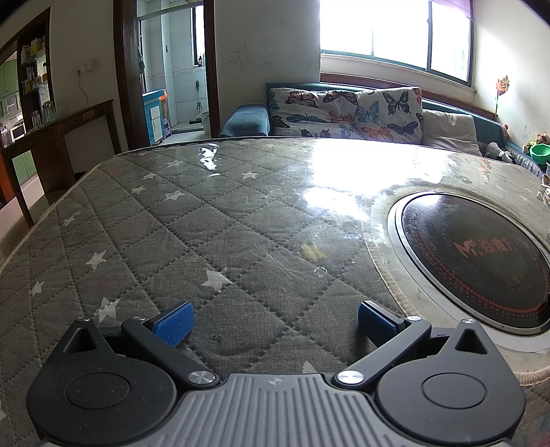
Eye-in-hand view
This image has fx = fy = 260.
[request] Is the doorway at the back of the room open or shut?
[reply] The doorway is open, showing the tiled room beyond it.
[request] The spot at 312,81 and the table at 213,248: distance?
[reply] 2.008 m.
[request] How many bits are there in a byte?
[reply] Eight
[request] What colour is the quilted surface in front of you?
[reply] Dark grey
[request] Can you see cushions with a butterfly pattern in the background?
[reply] Yes, below the window.
